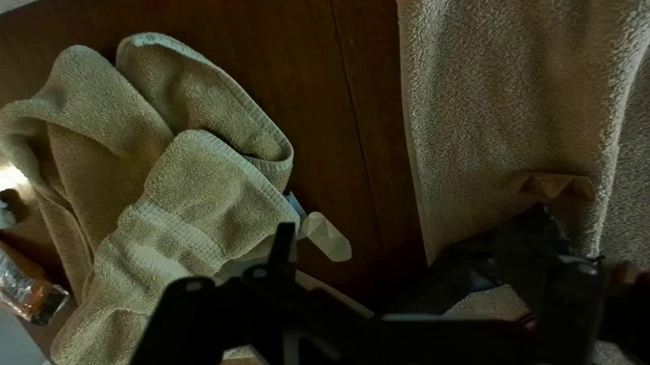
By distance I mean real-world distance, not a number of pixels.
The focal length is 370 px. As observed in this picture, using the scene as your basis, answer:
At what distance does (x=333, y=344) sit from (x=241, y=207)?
0.368m

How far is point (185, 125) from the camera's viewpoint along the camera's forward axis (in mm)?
434

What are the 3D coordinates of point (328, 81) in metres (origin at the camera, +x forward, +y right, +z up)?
(0.385, 0.002, 0.107)

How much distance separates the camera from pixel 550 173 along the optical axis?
361 millimetres

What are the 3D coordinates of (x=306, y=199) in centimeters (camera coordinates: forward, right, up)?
(45.8, -2.6, -1.8)

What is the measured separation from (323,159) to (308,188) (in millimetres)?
45

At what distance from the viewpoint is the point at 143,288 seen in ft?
1.295

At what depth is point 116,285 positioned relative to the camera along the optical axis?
387mm

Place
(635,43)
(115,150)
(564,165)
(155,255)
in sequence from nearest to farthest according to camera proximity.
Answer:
(635,43) < (564,165) < (155,255) < (115,150)

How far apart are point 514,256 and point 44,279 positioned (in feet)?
2.448

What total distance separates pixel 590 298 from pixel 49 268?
2.590ft

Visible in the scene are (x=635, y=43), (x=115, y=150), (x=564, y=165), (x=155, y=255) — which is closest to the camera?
(x=635, y=43)

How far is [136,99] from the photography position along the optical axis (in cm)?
41.9

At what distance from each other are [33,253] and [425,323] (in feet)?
2.506

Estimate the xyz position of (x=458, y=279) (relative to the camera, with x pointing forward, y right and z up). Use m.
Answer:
(0.388, 0.136, -0.098)

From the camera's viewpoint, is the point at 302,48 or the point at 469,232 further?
the point at 469,232

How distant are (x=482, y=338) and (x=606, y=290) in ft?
0.160

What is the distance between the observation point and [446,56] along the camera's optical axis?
1.131ft

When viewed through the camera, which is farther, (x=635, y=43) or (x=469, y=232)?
(x=469, y=232)

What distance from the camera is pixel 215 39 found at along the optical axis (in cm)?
39.5

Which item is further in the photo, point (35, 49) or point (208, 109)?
point (35, 49)

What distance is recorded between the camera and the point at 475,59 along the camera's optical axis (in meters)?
0.339

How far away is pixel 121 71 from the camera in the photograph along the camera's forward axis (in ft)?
1.378
